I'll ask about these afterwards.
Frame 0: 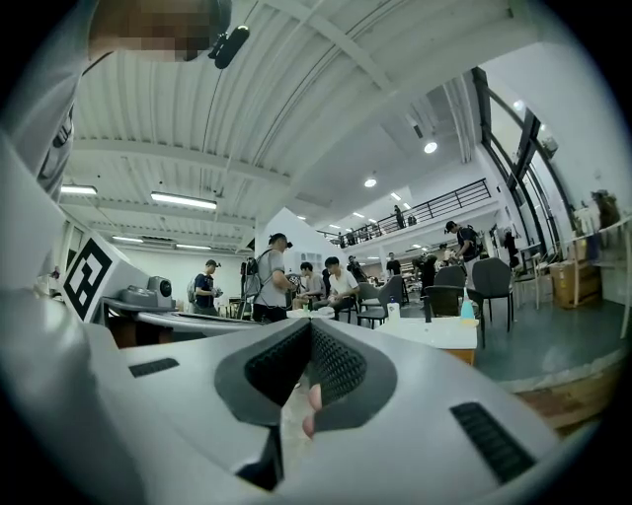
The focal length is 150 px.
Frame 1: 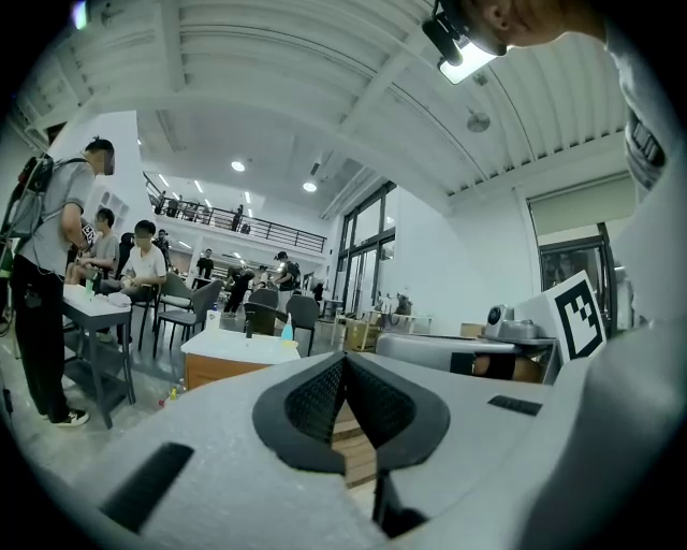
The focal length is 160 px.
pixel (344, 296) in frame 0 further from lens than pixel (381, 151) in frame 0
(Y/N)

N.

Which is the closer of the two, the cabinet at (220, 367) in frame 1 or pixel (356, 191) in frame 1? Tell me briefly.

The closer one is the cabinet at (220, 367) in frame 1.

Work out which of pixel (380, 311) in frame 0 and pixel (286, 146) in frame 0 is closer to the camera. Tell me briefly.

Pixel (380, 311) in frame 0 is in front.

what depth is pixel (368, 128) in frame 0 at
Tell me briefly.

Around 1.32 metres.

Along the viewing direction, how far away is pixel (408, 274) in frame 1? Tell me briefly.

About 2.92 metres.

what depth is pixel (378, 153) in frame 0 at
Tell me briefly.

Its depth is about 5.11 metres.

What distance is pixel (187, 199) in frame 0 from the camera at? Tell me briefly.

The camera is 1.94 metres from pixel (187, 199) in frame 0.

